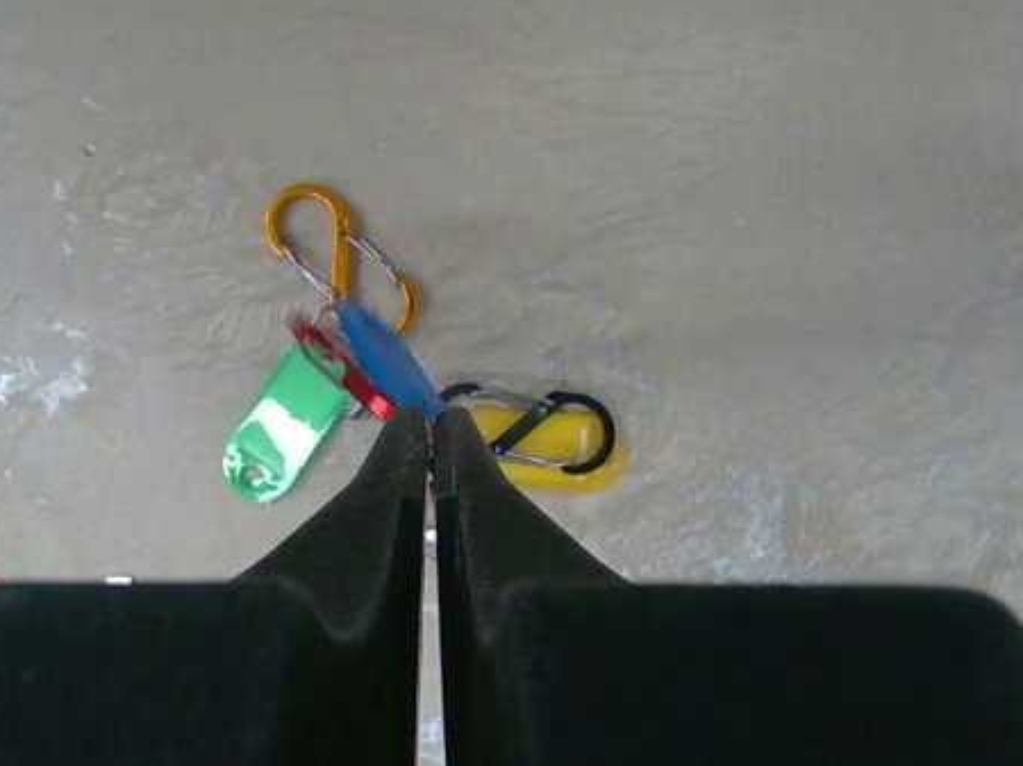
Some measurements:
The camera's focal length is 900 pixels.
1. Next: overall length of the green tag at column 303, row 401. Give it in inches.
At full length, the green tag at column 303, row 401 measures close to 1.6 inches.
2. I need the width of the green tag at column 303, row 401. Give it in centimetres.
A grasp on the green tag at column 303, row 401 requires a jaw opening of about 2.1 centimetres.
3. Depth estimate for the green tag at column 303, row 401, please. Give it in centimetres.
The distance from the camera to the green tag at column 303, row 401 is 24.6 centimetres.
